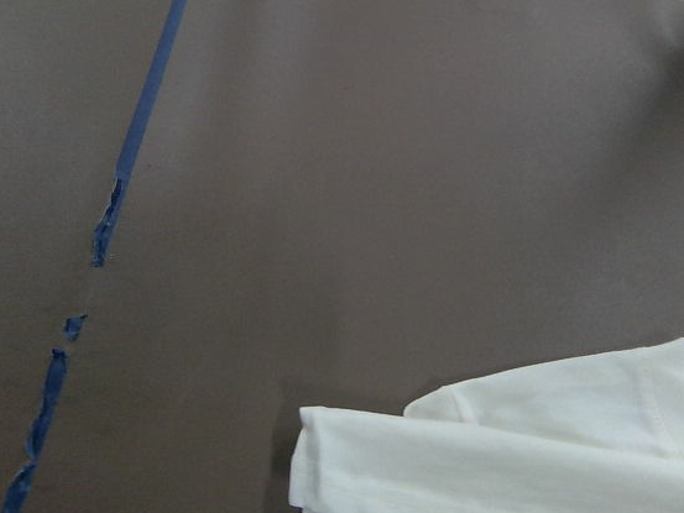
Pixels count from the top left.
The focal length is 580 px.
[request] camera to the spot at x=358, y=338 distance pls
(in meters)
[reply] 0.305 m
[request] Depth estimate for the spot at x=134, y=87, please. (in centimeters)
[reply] 36.4 cm
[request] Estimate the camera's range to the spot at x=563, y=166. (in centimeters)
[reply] 34.9 cm
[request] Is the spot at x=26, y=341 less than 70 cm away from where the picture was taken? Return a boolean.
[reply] True
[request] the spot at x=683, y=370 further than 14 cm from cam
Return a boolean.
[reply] True
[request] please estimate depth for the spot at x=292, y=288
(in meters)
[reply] 0.315 m
